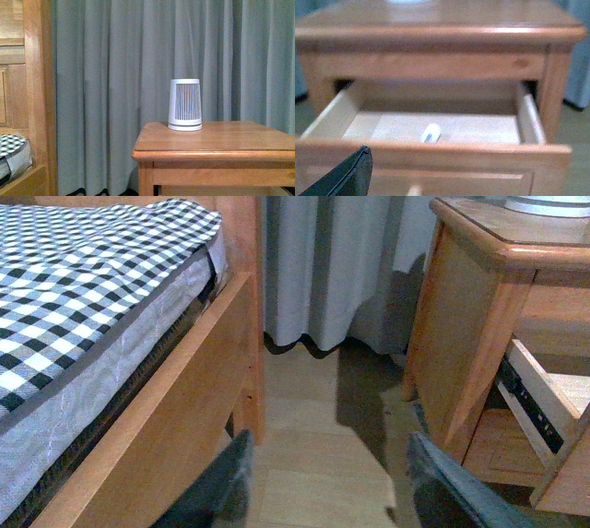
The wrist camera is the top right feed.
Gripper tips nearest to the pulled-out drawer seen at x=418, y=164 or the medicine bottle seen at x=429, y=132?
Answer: pulled-out drawer
